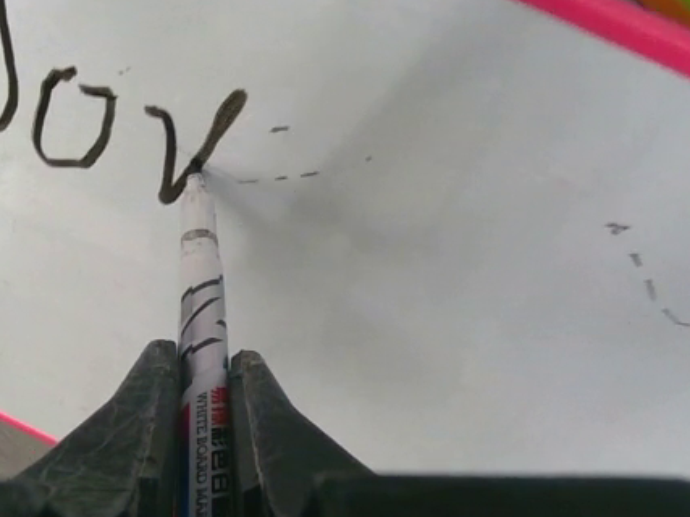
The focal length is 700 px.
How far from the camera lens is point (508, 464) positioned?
22.5 cm

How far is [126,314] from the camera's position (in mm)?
224

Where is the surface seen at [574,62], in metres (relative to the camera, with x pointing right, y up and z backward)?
(0.039, 0.034, -0.130)

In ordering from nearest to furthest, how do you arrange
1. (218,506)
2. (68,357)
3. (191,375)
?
(218,506)
(191,375)
(68,357)

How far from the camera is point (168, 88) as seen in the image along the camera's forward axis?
0.502ft

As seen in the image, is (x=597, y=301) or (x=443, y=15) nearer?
(x=443, y=15)

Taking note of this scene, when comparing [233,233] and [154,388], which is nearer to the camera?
[154,388]

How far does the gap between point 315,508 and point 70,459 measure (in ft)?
0.177

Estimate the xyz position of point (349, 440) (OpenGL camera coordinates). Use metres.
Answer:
(0.001, -0.062, -0.240)

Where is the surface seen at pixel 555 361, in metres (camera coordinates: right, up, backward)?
(0.051, -0.026, -0.186)

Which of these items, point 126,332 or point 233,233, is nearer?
point 233,233

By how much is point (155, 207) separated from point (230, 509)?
10.0 centimetres

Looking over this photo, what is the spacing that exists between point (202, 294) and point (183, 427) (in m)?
0.034

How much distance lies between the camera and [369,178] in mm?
158

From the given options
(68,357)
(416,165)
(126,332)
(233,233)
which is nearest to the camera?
(416,165)

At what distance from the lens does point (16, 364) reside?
0.896ft

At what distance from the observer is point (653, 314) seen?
0.549 ft

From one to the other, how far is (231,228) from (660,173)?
9.6cm

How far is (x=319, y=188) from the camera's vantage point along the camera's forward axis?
0.163 metres

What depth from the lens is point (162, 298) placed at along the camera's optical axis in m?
0.211

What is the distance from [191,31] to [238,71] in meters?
0.013

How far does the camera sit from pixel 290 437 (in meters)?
0.094

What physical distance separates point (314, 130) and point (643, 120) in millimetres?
61
